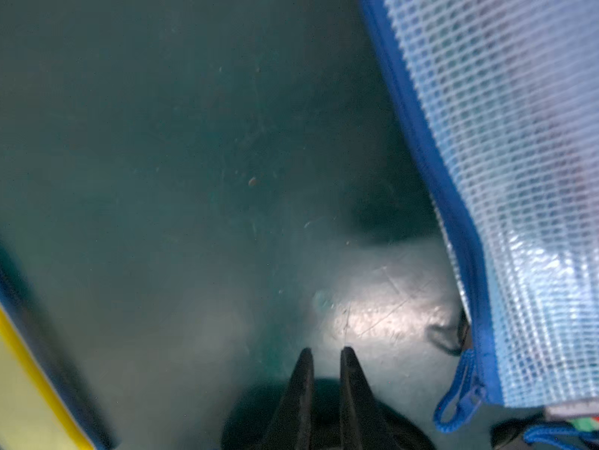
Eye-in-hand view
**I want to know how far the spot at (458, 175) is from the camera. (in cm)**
8.5 cm

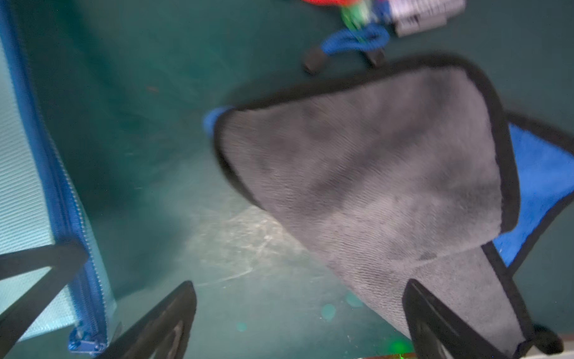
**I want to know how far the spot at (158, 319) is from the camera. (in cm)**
7.1 cm

